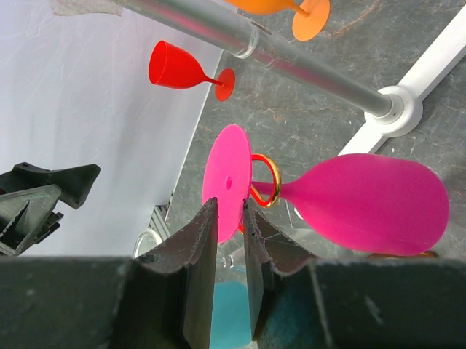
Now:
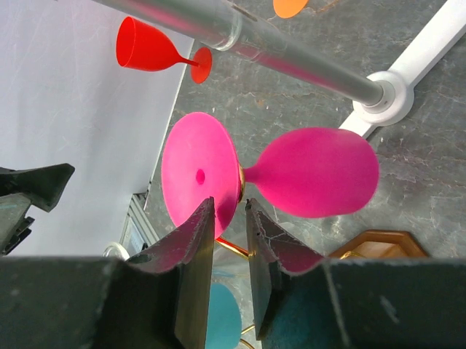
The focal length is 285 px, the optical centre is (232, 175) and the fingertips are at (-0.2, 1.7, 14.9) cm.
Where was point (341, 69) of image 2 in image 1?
[353, 82]
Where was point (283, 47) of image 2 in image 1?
[294, 57]
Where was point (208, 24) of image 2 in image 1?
[231, 35]
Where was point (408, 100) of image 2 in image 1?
[417, 112]
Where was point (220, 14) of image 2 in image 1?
[241, 28]
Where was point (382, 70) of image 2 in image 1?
[392, 85]
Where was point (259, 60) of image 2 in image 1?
[273, 67]
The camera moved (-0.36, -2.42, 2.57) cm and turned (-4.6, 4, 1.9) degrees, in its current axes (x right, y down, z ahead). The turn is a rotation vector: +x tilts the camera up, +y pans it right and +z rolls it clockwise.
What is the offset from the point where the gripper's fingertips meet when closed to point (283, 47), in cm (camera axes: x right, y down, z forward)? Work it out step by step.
Same point in image 1: (294, 57)
Lens distortion: small
Without the rotation = (294, 57) rotated by (4.6, -4, -1.9) degrees = (271, 29)
Parallax in y = 29 - 47 = -18 px
Pixels from centre = 29 - 175 = -146 px
Depth = (focal length × move down - pixels from centre × move ahead) / parallax = (285 × (-2.42) - (-146) × 2.57) / (-18) = (-689.7 - (-375.22)) / (-18) = -314.48 / (-18) = 17.5 cm
Right of the camera = (x - centre x) × depth / focal length = (283 - 232) × 17.5 / 285 = 3.1 cm
Down from the camera = (y - centre y) × depth / focal length = (47 - 175) × 17.5 / 285 = -7.9 cm
Offset = (right, down, depth) - fingertips = (3.1, -7.9, 17.5) - (-0.2, 1.7, 14.9) = (3.3, -9.6, 2.6) cm
Is that point where the fingertips would close? no
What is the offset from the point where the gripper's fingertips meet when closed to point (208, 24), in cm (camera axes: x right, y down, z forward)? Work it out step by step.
Same point in image 1: (231, 35)
Lens distortion: small
Without the rotation = (231, 35) rotated by (4.6, -4, -1.9) degrees = (205, 5)
Parallax in y = 5 - 24 = -19 px
Pixels from centre = 5 - 175 = -170 px
Depth = (focal length × move down - pixels from centre × move ahead) / parallax = (285 × (-2.42) - (-170) × 2.57) / (-19) = (-689.7 - (-436.9)) / (-19) = -252.8 / (-19) = 13.3 cm
Right of the camera = (x - centre x) × depth / focal length = (208 - 232) × 13.3 / 285 = -1.1 cm
Down from the camera = (y - centre y) × depth / focal length = (24 - 175) × 13.3 / 285 = -7.0 cm
Offset = (right, down, depth) - fingertips = (-1.1, -7.0, 13.3) - (-0.2, 1.7, 14.9) = (-0.9, -8.7, -1.6) cm
Is that point where the fingertips would close? no
